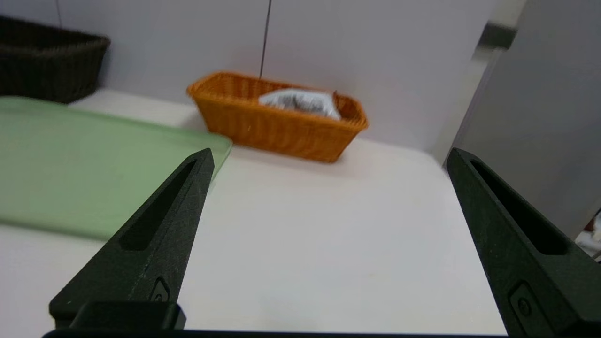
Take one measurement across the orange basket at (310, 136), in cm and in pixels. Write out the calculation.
Actual size ≈ 25.3 cm
Opposite edges: (194, 99), (357, 133)
Size in the image = √((357 − 194)² + (133 − 99)²) = 167 px
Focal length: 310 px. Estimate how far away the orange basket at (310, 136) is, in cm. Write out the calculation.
Distance from the camera = focal length × actual size ÷ size in the image = 310 × 25.3 ÷ 167 = 47.0 cm
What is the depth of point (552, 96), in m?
0.762
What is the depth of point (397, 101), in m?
0.636
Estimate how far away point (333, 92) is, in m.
0.631
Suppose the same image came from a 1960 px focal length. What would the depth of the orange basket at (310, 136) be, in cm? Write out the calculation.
Distance from the camera = focal length × actual size ÷ size in the image = 1960 × 25.3 ÷ 167 = 296.9 cm
